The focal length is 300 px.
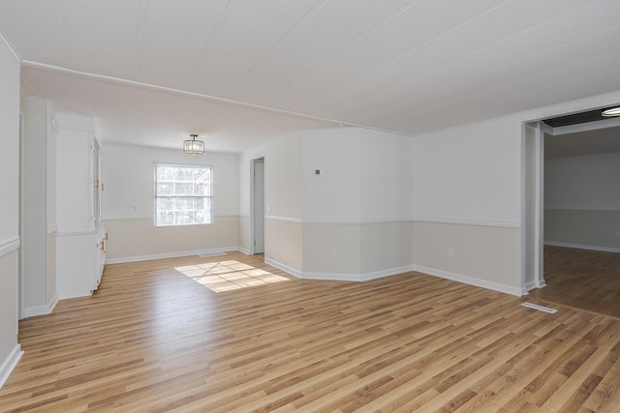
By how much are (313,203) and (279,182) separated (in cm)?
92

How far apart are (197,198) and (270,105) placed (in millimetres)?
4112

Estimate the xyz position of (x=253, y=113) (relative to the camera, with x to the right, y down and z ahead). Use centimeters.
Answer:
(-73, -120, 386)

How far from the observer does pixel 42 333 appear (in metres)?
2.80

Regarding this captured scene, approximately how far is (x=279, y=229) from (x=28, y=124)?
353cm

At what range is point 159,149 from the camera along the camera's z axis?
6320mm

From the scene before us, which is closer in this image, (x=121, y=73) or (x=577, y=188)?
(x=121, y=73)

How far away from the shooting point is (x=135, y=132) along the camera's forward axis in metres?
4.92

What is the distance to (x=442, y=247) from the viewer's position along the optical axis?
4.83m

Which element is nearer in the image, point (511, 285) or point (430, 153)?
point (511, 285)

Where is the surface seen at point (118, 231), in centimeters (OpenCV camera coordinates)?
(-381, 50, 595)

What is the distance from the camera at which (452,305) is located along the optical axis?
3553 mm

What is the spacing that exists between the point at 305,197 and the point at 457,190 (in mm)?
2352

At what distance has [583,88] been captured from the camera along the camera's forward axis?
9.72ft

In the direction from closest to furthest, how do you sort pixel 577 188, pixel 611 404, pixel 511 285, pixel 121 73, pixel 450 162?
pixel 611 404 < pixel 121 73 < pixel 511 285 < pixel 450 162 < pixel 577 188

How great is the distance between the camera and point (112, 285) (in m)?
4.36

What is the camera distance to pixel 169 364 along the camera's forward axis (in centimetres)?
227

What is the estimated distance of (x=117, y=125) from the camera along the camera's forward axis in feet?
14.5

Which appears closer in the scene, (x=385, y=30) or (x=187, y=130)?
(x=385, y=30)

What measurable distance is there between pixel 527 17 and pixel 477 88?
3.89ft

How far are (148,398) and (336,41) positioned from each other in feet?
8.74

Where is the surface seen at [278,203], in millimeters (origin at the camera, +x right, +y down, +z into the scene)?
(-566, -52, 5379)

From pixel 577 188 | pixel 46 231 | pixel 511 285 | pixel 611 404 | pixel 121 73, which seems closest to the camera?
pixel 611 404
